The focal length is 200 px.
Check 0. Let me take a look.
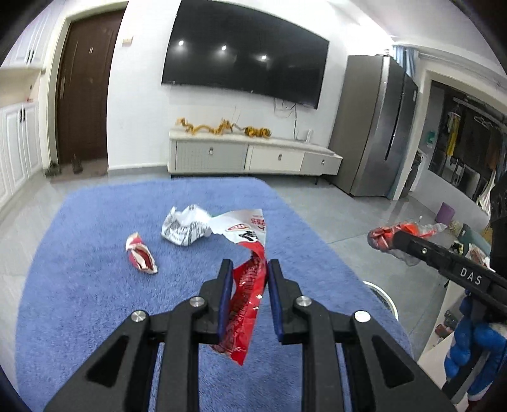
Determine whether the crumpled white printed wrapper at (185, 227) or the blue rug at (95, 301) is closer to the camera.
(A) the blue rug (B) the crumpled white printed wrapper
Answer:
A
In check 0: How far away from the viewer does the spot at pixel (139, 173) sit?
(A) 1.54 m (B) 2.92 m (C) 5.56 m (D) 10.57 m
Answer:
A
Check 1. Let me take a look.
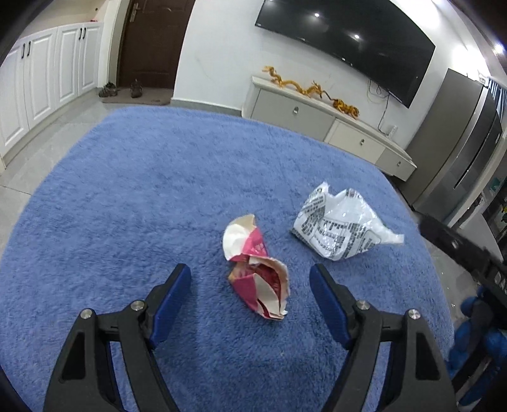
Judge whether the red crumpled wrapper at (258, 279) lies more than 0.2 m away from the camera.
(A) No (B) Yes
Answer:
A
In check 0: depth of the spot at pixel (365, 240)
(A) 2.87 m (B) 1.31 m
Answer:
B
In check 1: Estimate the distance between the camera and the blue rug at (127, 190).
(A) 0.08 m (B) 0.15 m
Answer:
B
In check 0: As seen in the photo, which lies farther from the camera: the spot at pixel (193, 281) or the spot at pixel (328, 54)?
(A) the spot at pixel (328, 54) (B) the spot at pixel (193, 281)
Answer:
A
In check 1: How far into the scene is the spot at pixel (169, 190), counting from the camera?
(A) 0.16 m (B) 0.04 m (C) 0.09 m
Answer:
A
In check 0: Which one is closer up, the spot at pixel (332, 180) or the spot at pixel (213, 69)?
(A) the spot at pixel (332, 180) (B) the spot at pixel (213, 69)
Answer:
B
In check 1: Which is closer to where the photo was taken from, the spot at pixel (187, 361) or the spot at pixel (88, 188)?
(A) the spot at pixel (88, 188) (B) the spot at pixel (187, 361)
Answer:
B
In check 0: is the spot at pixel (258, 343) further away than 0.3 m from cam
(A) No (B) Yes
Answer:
A
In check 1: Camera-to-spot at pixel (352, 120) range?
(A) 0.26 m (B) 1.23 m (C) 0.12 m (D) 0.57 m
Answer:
B
